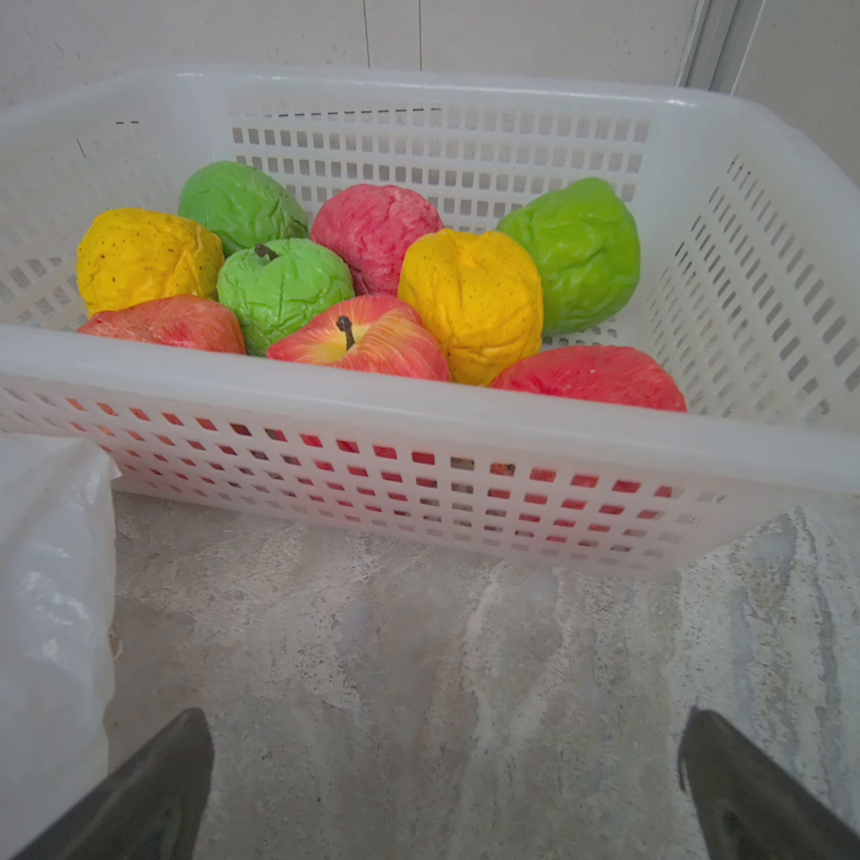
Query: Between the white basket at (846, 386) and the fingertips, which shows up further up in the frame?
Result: The white basket at (846, 386)
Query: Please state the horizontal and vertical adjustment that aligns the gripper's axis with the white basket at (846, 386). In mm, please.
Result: Right 112 millimetres, then up 40 millimetres
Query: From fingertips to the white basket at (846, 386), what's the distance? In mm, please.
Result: About 137 millimetres
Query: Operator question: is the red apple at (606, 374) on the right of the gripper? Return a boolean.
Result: True
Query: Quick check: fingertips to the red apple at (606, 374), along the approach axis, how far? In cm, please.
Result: About 8.9 centimetres
